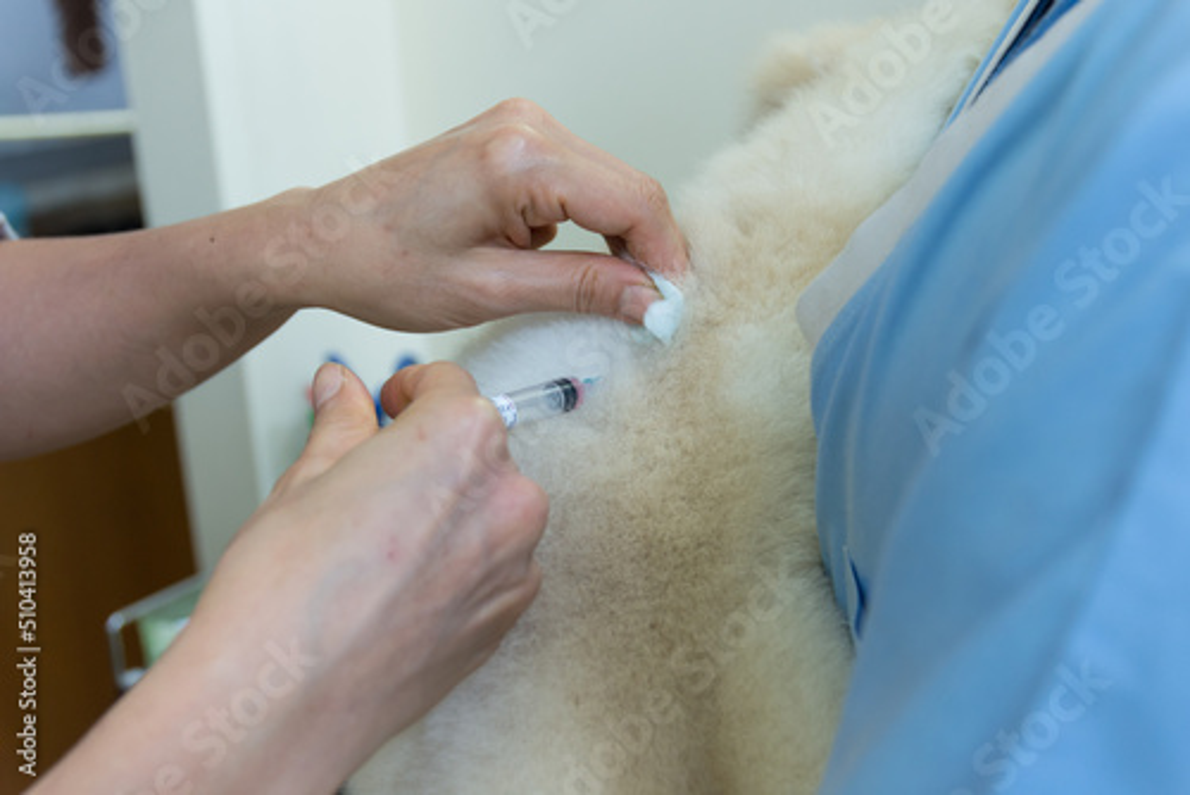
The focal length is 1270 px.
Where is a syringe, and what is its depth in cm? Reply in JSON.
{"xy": [541, 401], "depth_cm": 45.8}
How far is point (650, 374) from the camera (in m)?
0.451
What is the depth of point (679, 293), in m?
0.456
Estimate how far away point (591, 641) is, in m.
0.437
